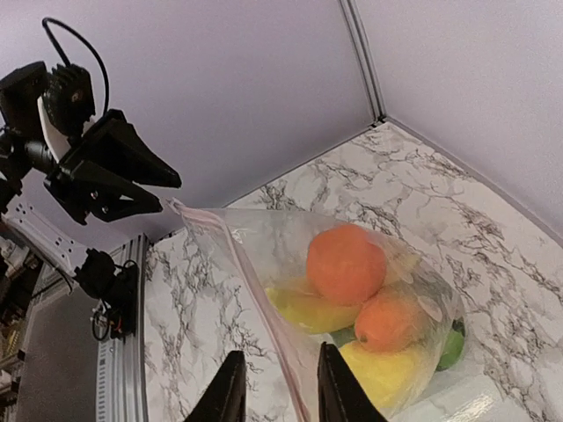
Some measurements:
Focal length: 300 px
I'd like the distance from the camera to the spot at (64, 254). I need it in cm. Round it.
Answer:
49 centimeters
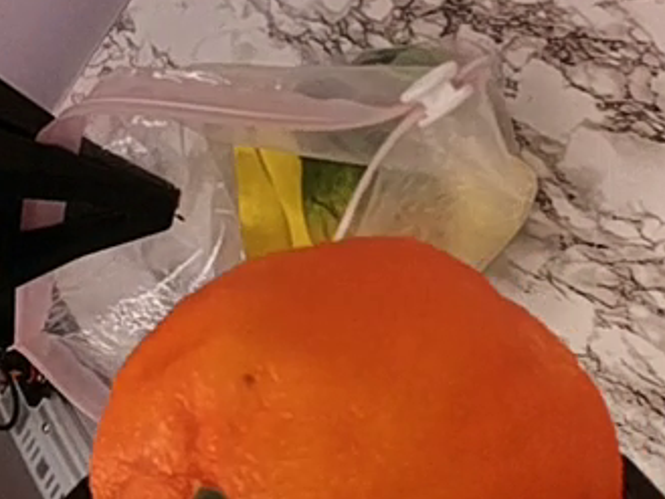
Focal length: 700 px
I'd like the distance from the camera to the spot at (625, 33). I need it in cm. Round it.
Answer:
39 centimeters
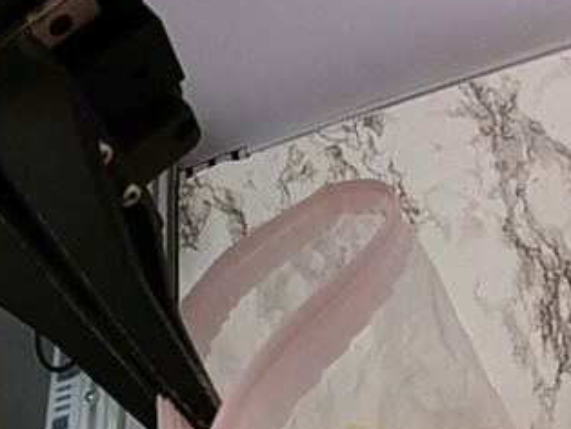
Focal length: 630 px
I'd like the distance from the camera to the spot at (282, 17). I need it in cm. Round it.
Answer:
67 centimeters
